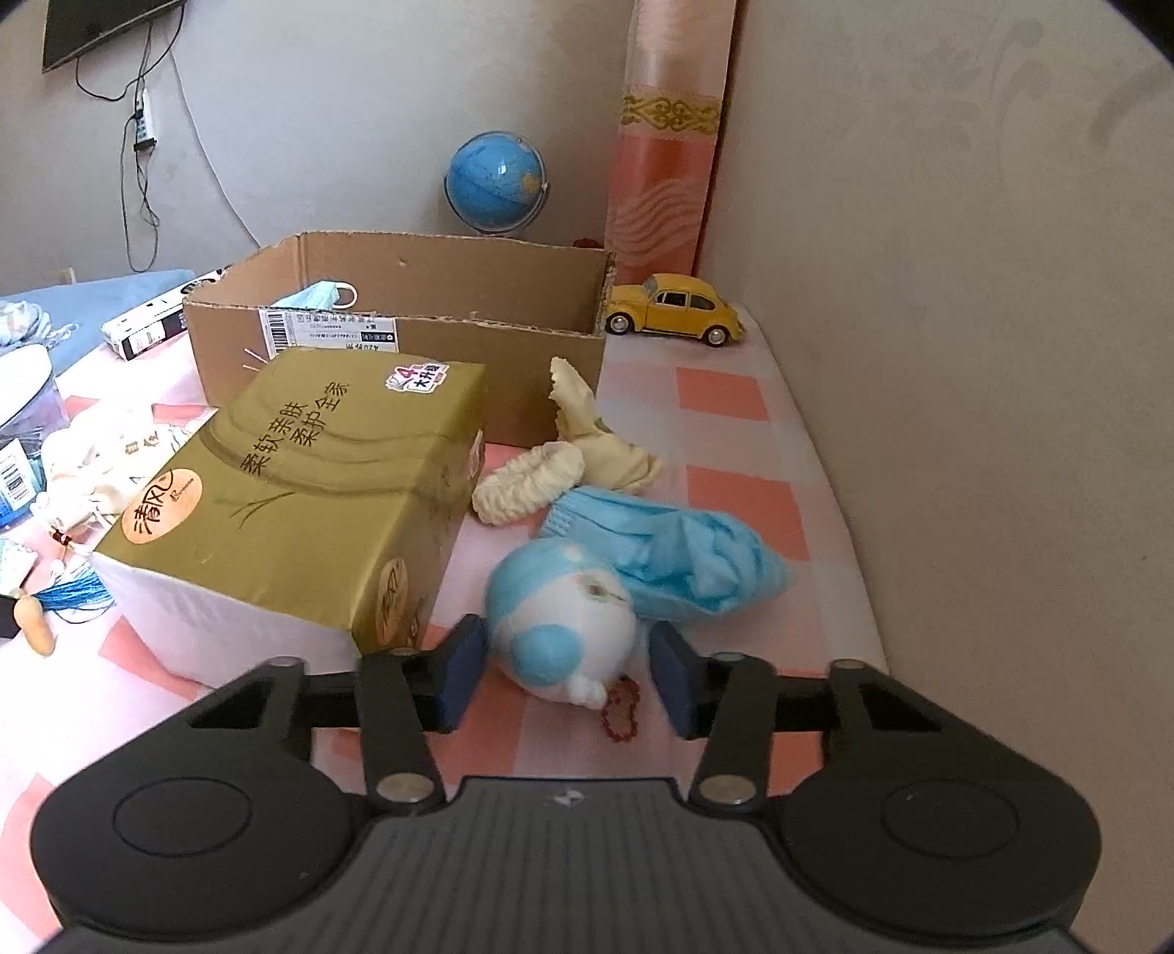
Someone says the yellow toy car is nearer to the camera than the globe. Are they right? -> yes
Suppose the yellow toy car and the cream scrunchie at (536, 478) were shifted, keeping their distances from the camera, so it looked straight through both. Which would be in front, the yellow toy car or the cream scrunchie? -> the cream scrunchie
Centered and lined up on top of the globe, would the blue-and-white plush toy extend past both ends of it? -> no
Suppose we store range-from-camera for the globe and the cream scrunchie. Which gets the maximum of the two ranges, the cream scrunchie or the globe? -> the globe
